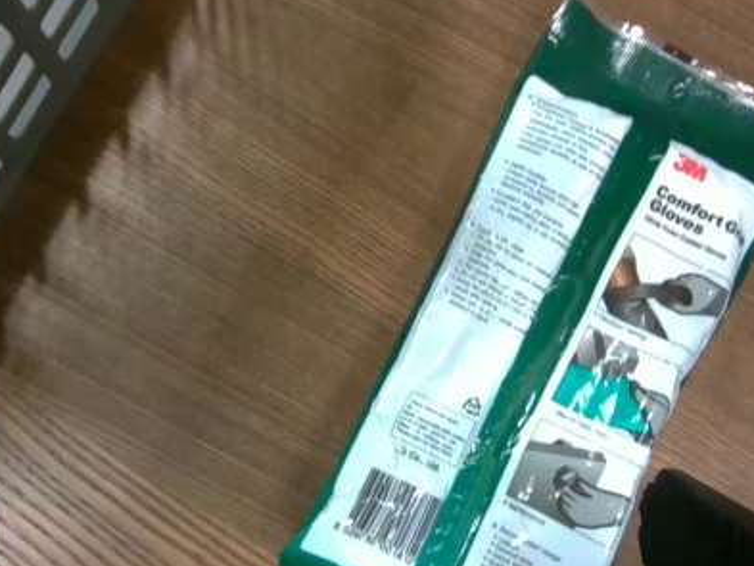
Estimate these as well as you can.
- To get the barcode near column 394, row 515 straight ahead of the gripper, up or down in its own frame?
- Down
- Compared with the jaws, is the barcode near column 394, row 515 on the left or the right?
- Right
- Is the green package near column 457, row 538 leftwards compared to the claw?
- No
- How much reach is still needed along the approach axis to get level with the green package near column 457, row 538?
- 12.4 centimetres
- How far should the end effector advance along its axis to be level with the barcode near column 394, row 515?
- 12.7 centimetres
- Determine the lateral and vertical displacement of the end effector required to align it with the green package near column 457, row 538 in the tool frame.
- Right by 6.1 centimetres / down by 14.4 centimetres
